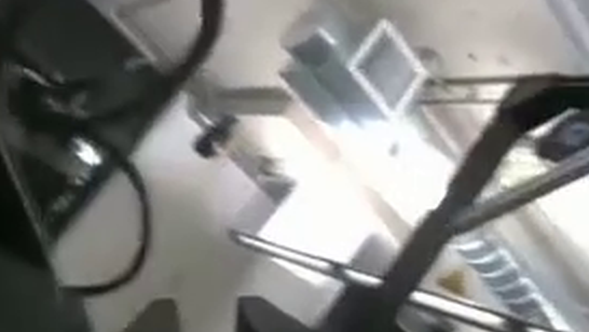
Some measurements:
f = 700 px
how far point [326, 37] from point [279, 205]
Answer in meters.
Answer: 2.240 meters
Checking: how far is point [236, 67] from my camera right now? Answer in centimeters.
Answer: 453.6 centimeters
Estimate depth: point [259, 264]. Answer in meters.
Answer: 4.987 meters
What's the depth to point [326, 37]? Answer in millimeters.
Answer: 3057 millimeters
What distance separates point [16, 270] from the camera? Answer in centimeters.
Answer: 18.7 centimeters
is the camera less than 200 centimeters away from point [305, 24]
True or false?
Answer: false
